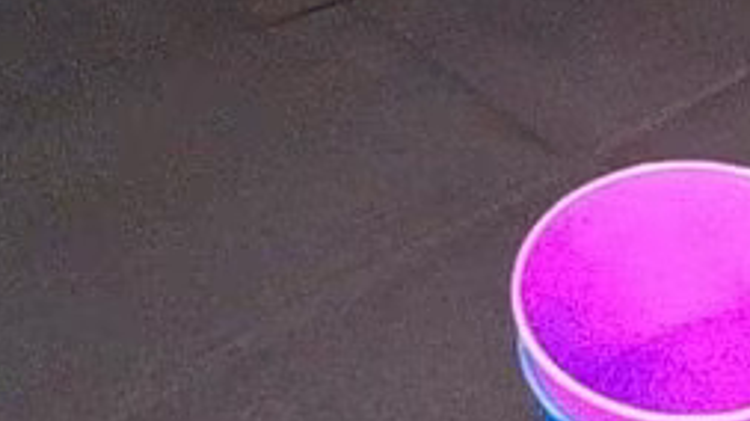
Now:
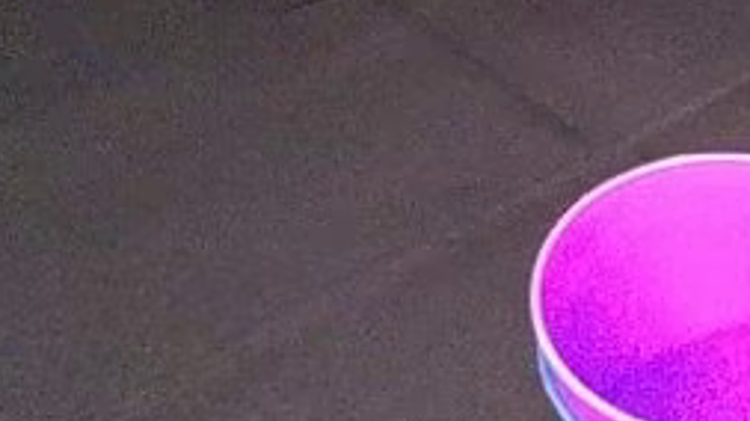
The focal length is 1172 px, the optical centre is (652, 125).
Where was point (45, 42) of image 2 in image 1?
[33, 58]
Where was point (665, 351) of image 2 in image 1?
[637, 341]
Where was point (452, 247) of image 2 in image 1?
[430, 252]
